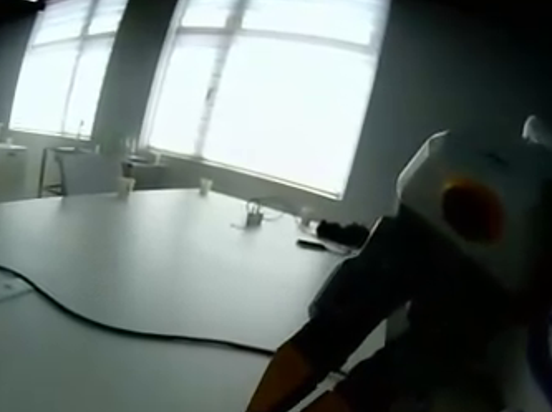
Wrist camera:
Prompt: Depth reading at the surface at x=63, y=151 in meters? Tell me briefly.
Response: Looking through the camera, the surface at x=63, y=151 is about 3.11 meters away.

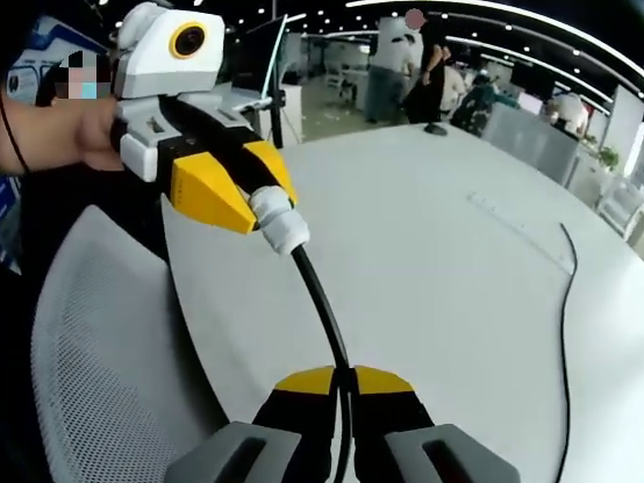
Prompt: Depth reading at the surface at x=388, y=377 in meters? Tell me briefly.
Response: Looking through the camera, the surface at x=388, y=377 is about 0.08 meters away.

